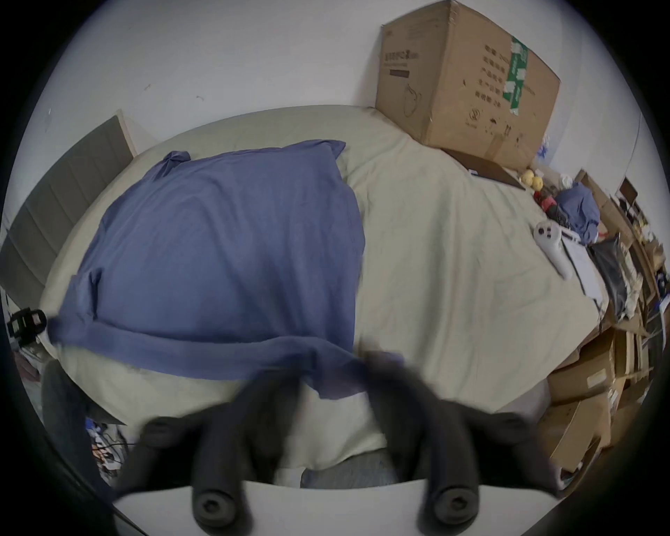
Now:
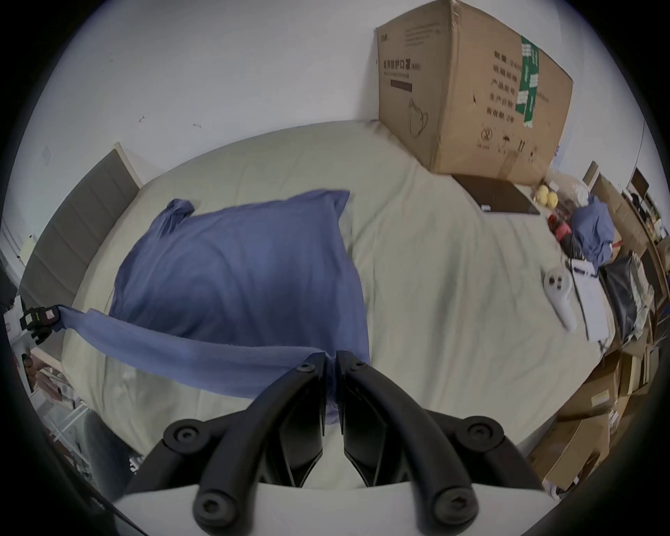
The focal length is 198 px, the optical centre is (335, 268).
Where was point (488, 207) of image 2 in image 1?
[475, 172]
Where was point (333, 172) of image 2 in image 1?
[330, 133]
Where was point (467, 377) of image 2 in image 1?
[475, 296]
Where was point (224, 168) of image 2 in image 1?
[223, 131]
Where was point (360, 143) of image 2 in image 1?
[356, 119]
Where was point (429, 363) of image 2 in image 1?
[431, 274]
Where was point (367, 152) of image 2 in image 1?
[362, 125]
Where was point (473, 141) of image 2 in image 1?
[461, 119]
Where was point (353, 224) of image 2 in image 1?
[348, 164]
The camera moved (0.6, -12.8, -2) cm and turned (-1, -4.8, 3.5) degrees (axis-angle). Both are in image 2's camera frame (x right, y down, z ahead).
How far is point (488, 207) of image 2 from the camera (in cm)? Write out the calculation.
In image 1: (475, 172)
Lens distortion: too large to triangulate
Estimated depth ≈ 37.8 cm
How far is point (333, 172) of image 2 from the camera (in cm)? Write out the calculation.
In image 1: (330, 133)
Lens distortion: too large to triangulate
Estimated depth ≈ 48.1 cm
